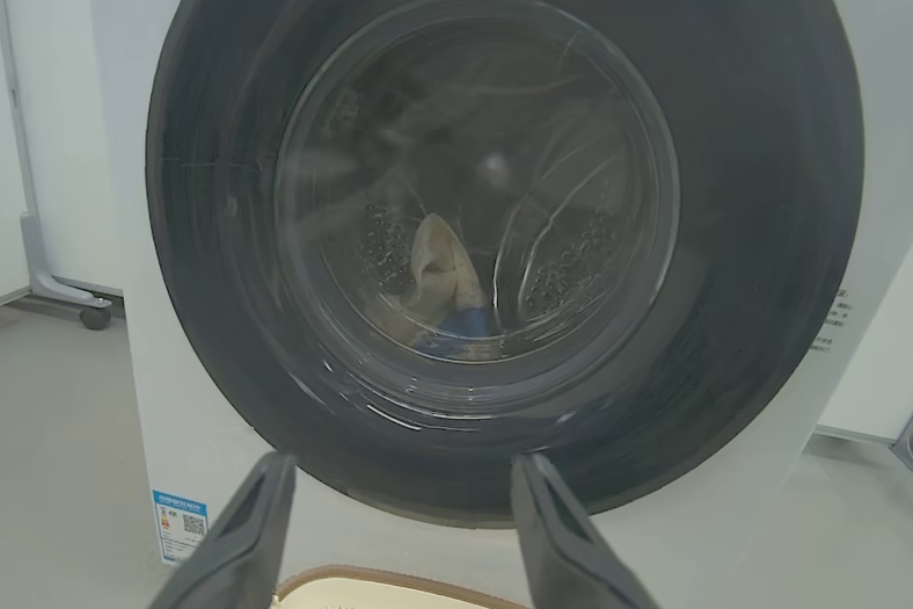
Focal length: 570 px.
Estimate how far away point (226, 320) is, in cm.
46.8
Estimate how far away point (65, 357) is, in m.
1.18
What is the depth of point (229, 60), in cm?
38.4
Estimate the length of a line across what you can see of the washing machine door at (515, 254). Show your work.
Real size ≈ 47.3 cm
Opposite edges: (158, 254), (848, 254)
Size in pixels = 848 - 158 = 690 px
